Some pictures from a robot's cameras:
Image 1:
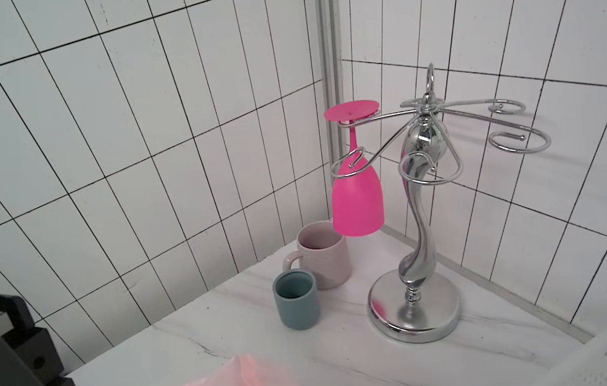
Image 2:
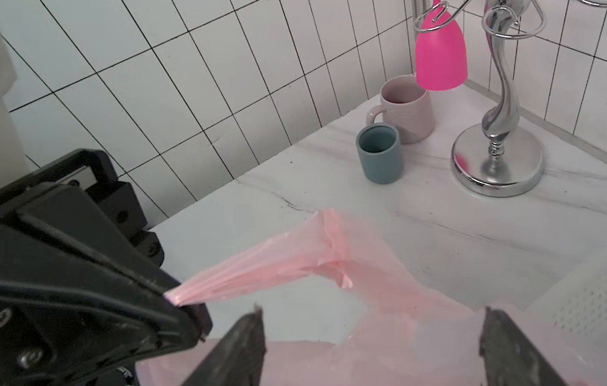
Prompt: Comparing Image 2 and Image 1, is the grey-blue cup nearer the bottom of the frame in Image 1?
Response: yes

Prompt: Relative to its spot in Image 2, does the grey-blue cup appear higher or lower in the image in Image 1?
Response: lower

